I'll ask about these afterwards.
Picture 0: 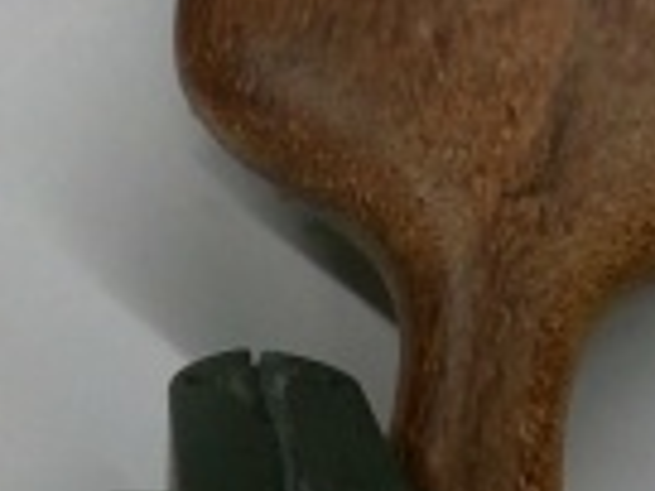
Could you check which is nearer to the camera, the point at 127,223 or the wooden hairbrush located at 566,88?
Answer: The wooden hairbrush located at 566,88.
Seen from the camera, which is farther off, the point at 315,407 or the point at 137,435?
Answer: The point at 137,435.
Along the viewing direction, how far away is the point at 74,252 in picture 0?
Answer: 0.141 metres.
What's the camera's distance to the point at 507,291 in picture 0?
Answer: 0.091 metres.
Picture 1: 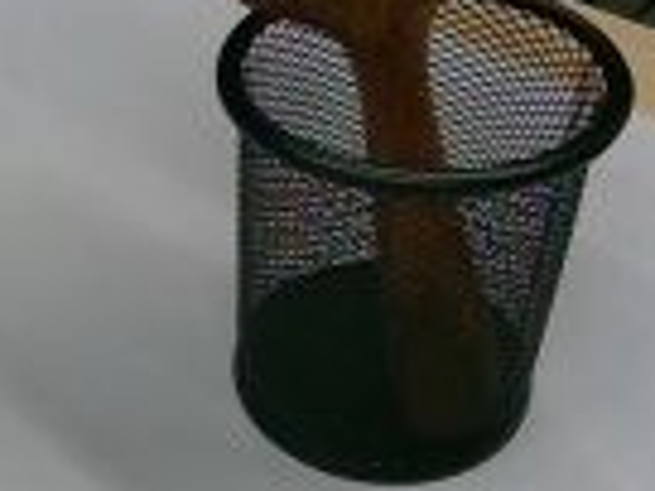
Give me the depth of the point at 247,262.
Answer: 0.256 metres.
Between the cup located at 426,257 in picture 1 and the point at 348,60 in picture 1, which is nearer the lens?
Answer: The cup located at 426,257 in picture 1.
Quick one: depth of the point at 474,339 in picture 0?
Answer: 0.090 metres.
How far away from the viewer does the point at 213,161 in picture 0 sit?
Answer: 0.151 metres.
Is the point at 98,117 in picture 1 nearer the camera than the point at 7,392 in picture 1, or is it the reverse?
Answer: The point at 7,392 in picture 1.
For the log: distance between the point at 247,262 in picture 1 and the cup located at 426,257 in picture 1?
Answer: 0.049 metres.
